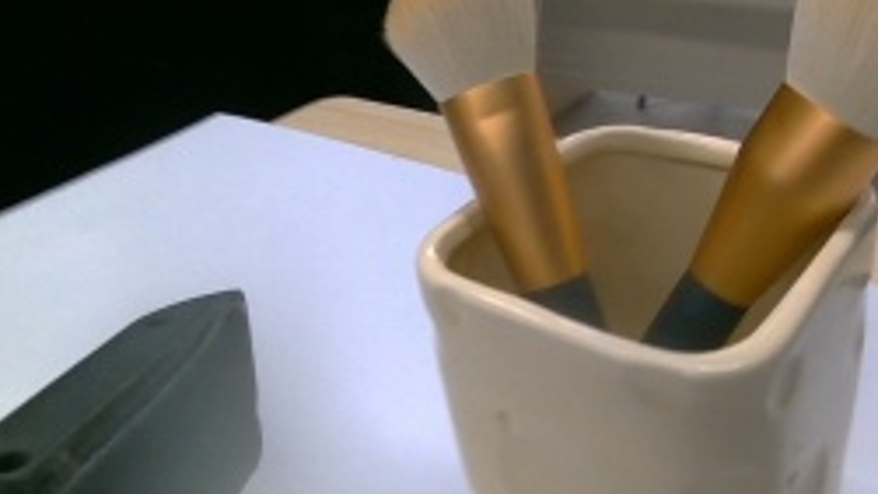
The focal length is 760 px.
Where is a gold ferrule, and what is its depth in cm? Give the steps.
Location: (806, 166)
Edge pixels: (722, 297), (835, 116)
Apparent size = sqrt((835 - 722)^2 + (297 - 116)^2) = 213 px
Real size ≈ 4.4 cm
Depth = focal length * real size / apparent size = 760 * 4.4 / 213 = 15.7 cm
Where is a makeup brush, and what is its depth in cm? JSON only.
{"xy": [459, 15], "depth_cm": 15.9}
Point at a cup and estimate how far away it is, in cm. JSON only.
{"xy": [655, 457], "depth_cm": 13.5}
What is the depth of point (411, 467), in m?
0.256
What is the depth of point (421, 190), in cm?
42.2
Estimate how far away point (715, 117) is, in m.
1.945
